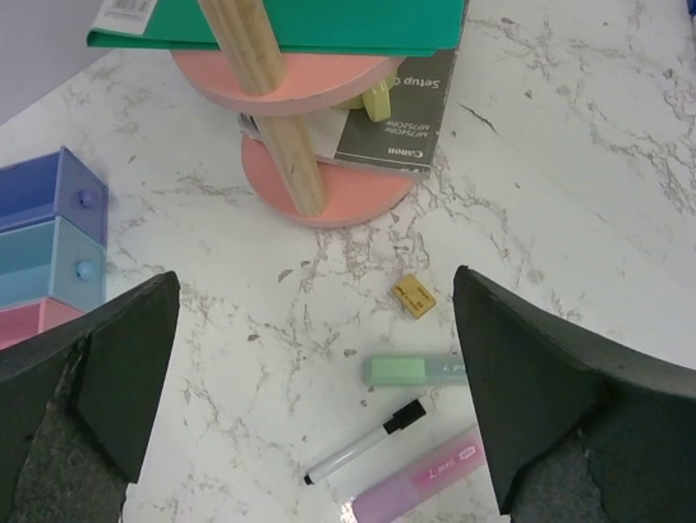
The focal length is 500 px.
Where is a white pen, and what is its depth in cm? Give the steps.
Position in the image: (406, 414)
Opposite edges: (305, 480), (422, 406)
Apparent size = sqrt((422 - 305)^2 + (480 - 406)^2) = 138 px
Actual size: about 10.4 cm
Distance = focal length * actual size / apparent size = 500 * 10.4 / 138 = 37.7 cm
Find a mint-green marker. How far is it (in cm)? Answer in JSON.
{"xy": [386, 370], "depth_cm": 38.5}
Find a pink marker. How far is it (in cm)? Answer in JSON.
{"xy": [460, 455], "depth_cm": 35.6}
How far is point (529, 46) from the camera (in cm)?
51.3
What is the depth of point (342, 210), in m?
0.439
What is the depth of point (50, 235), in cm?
45.7
